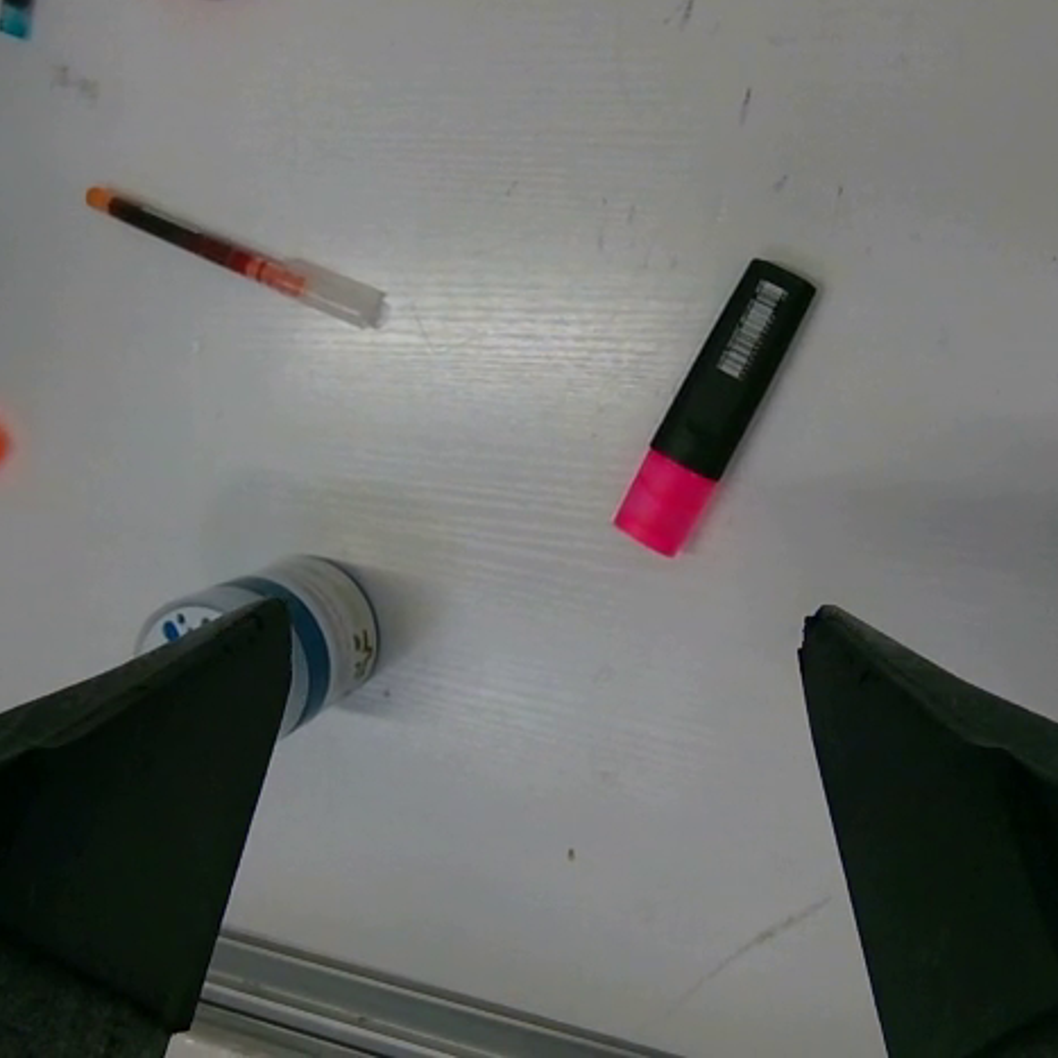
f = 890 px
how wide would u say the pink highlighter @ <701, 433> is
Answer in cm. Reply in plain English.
The width across the pink highlighter @ <701, 433> works out to 2.6 cm.
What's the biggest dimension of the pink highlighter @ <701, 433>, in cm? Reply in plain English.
The overall length of the pink highlighter @ <701, 433> works out to 10.4 cm.
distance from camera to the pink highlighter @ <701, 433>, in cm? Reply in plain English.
The camera's distance to the pink highlighter @ <701, 433> comes out to 30.5 cm.
